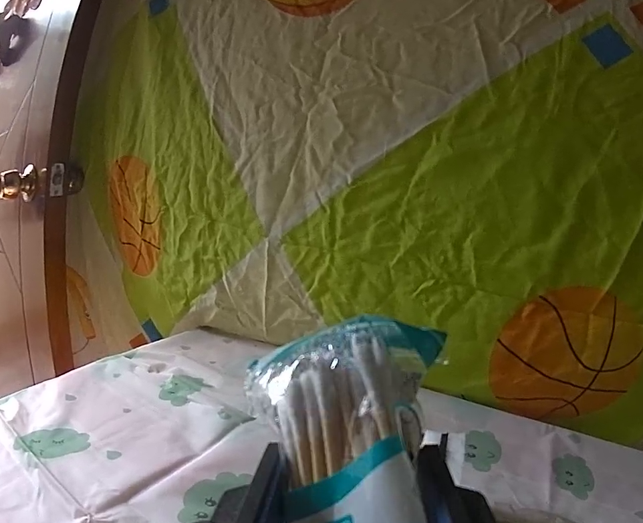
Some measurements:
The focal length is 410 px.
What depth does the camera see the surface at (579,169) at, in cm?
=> approximately 29.1 cm
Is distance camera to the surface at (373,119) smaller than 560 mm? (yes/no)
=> yes
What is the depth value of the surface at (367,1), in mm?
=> approximately 363 mm
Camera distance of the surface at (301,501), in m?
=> approximately 0.090 m
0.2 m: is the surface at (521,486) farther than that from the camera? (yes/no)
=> yes
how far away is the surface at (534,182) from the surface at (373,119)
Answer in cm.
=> approximately 15.6 cm
